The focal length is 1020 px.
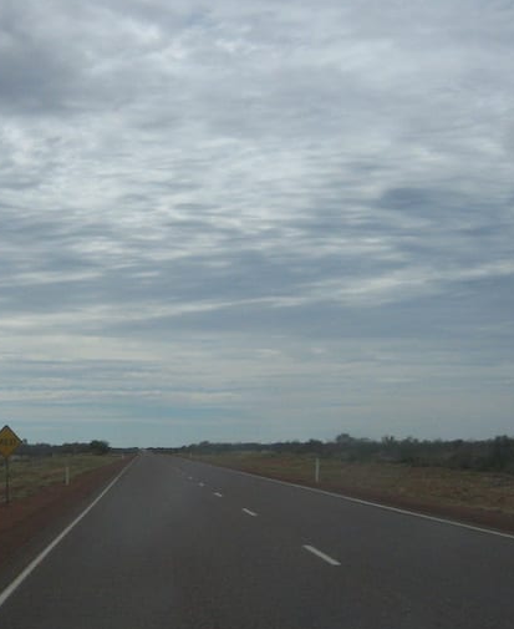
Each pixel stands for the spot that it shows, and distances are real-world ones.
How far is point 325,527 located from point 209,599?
931 cm

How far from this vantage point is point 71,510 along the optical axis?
2924cm

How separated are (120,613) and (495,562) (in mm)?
6347

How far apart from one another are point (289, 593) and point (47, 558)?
580cm

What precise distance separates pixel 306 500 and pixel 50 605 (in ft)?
63.9

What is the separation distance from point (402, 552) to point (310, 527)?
481cm

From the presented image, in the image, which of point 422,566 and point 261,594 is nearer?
point 261,594

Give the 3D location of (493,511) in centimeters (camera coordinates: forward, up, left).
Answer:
(2851, -543, -653)

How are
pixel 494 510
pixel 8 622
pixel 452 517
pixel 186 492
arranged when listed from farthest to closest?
pixel 186 492 → pixel 494 510 → pixel 452 517 → pixel 8 622

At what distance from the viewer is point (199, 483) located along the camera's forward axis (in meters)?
43.4

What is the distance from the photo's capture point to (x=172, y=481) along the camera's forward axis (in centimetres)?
4659

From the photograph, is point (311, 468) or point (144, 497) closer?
point (144, 497)

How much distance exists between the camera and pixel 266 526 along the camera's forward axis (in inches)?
845

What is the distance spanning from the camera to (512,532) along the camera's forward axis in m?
20.2

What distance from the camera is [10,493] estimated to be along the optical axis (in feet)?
142

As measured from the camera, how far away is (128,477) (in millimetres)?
54459

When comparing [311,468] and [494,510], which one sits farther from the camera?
[311,468]

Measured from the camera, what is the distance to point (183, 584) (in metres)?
13.1

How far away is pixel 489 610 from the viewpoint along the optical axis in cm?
1080

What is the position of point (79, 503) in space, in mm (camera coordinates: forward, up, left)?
(32277, -6018, 5659)

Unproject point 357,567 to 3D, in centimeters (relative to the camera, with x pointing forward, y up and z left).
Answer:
(1442, -354, -141)

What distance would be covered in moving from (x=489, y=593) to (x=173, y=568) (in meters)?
4.76

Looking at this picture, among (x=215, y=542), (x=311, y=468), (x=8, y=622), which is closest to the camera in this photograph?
(x=8, y=622)
